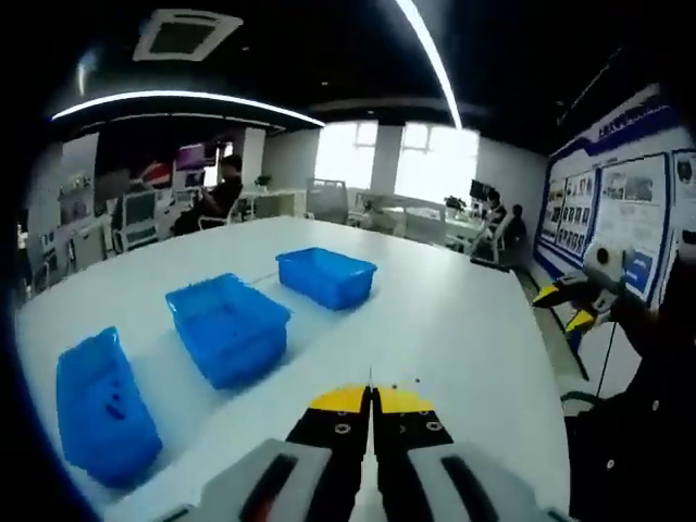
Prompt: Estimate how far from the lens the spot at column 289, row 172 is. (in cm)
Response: Around 498.4 cm.

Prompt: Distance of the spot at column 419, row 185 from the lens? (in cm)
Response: It's about 411.9 cm away.

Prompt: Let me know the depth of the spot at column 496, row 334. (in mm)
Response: 355 mm from the camera.

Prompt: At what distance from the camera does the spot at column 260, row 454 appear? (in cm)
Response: Its depth is about 4.8 cm.

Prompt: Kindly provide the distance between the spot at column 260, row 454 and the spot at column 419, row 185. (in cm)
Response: About 464.6 cm.

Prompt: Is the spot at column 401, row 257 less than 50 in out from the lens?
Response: Yes.

